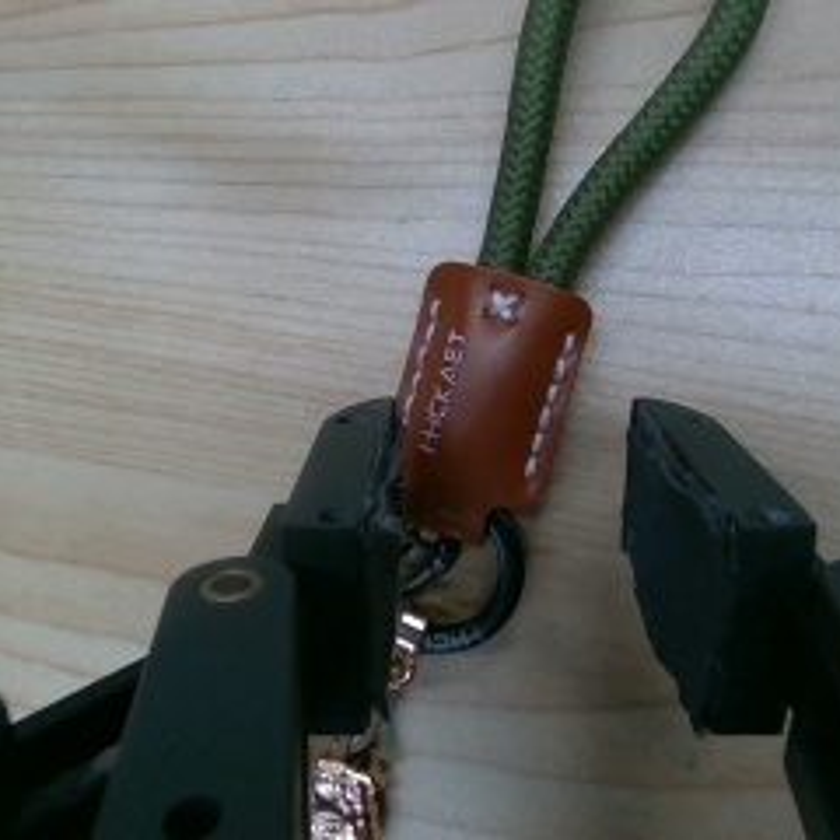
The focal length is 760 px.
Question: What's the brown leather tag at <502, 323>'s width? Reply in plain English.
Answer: Just about 2.3 cm.

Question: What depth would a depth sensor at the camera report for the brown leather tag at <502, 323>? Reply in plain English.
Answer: The camera is 10.6 cm from the brown leather tag at <502, 323>.

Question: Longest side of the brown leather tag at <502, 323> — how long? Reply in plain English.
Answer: Around 3.8 cm, longest side.

